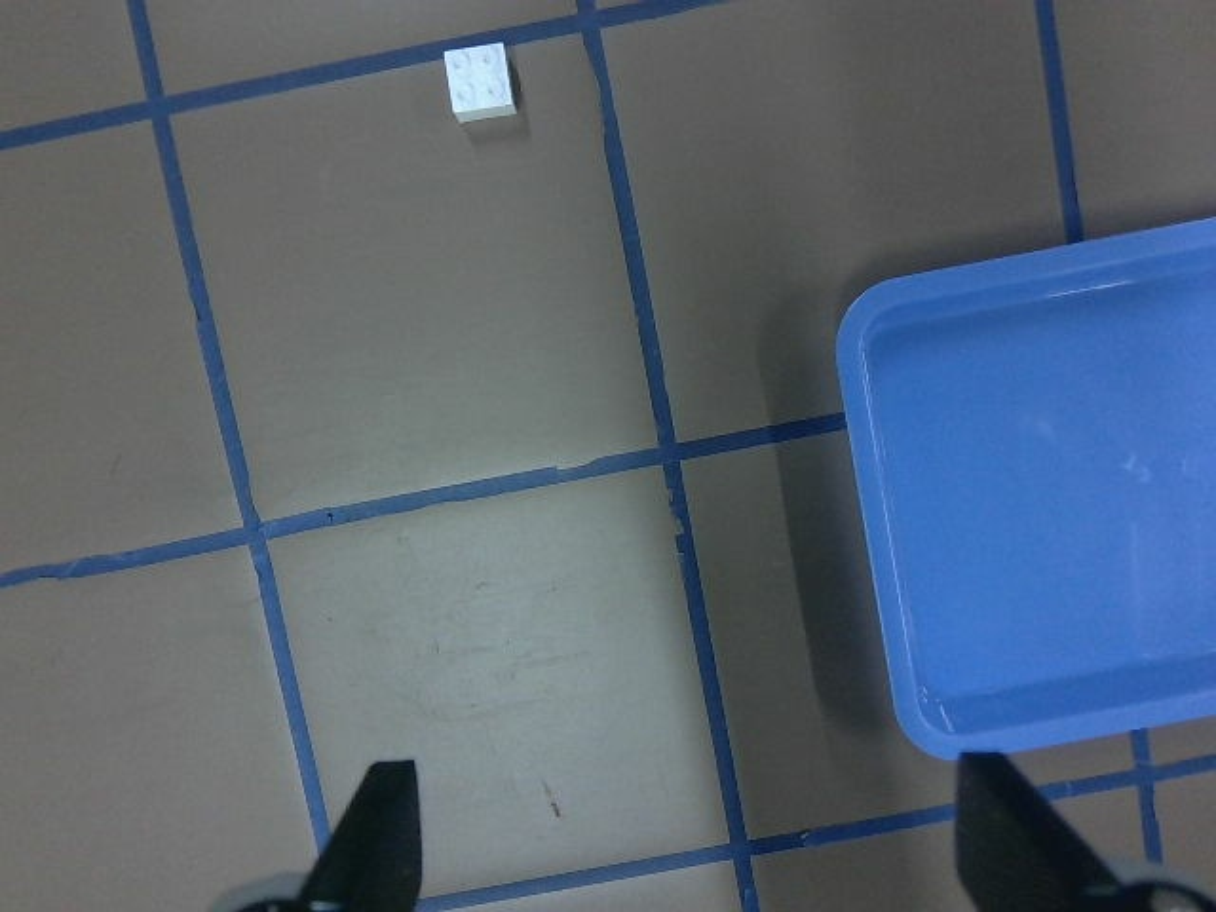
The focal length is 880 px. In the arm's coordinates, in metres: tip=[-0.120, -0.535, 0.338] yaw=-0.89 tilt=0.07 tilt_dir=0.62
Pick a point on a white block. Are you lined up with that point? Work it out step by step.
White block: pixel (479, 76)
Going straight down, the gripper lands at: (638, 535)
Error right in the picture ≈ -0.077 m
Error up in the picture ≈ 0.244 m
Picture right, in the arm's axes = (cos(yaw), sin(yaw)) = (cos(-0.89), sin(-0.89)) = (0.629, -0.777)
Picture up, in the arm's axes = (-sin(yaw), cos(yaw)) = (0.777, 0.629)
Move = error right * picture right + error up * picture up = -0.077 * (0.629, -0.777) + 0.244 * (0.777, 0.629) = (0.141, 0.213) m
New position = tip + move = (-0.120, -0.535) + (0.141, 0.213) = (0.021, -0.322) m
Length of the move = sqrt(0.141^2 + 0.213^2) = 0.255 m
Lined up (within 0.02 m)? 0.255 >= 0.02, so no
